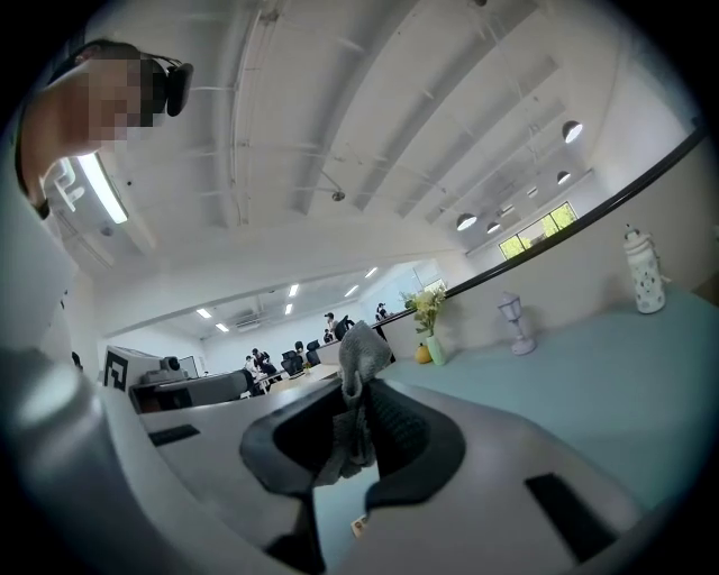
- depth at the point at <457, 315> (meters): 0.633
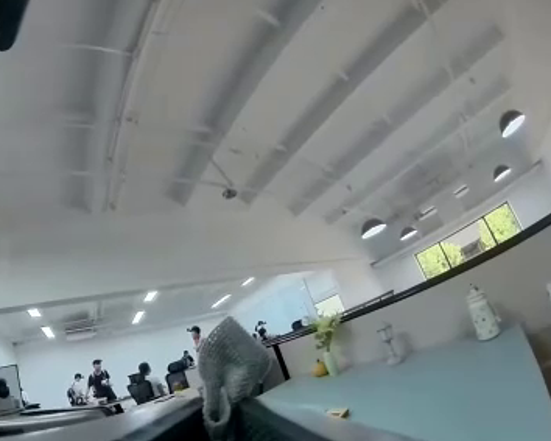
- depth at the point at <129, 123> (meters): 2.142
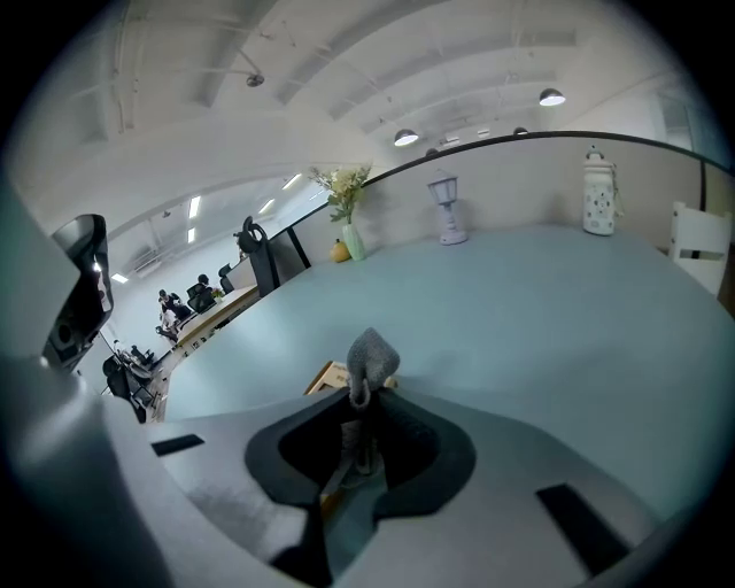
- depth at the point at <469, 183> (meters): 0.398
